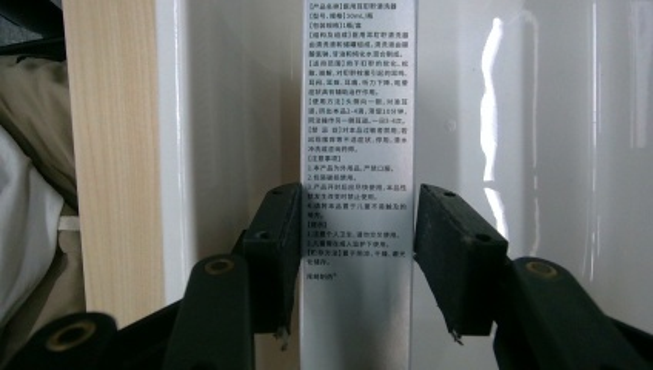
how far away is the narrow silver box at (358, 154) from the camera in this shot
Report lengths in centimeters. Return JSON. -> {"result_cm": 9.4}
Now find how far the point at (110, 84) is from the narrow silver box at (358, 154). Report lengths in centimeters. Return JSON. -> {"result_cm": 19.3}
Which is farther from the spot the photo was taken from, the point at (442, 270) or the point at (131, 144)? Return JSON. -> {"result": "point at (131, 144)"}
